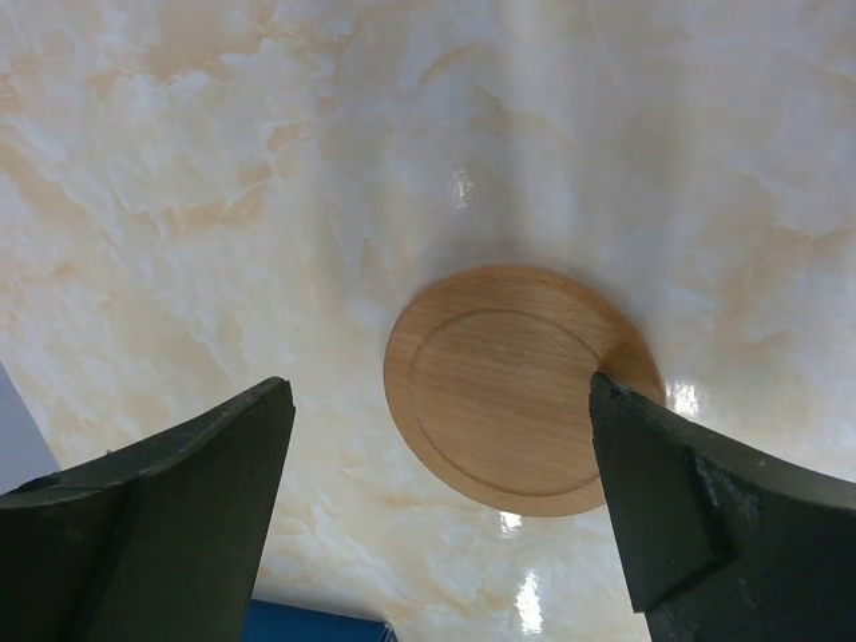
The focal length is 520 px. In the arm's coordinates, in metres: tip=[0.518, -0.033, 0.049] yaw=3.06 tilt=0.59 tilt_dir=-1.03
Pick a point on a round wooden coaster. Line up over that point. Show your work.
Round wooden coaster: at (495, 351)
Going straight down, the gripper lands at: (464, 355)
Error right in the image ~ 0.010 m
Error up in the image ~ 0.004 m
Image right, in the arm's axes = (cos(yaw), sin(yaw)) = (cos(3.06), sin(3.06)) = (-0.997, 0.082)
Image up, in the arm's axes = (-sin(yaw), cos(yaw)) = (-0.082, -0.997)
Move = error right * image right + error up * image up = 0.010 * (-0.997, 0.082) + 0.004 * (-0.082, -0.997) = (-0.010, -0.003) m
Target = tip + move = (0.518, -0.033) + (-0.010, -0.003) = (0.508, -0.036) m
Length of the move = sqrt((-0.010)**2 + (-0.003)**2) = 0.010 m
Lined up already (within 0.02 m)? 0.010 < 0.02, so yes
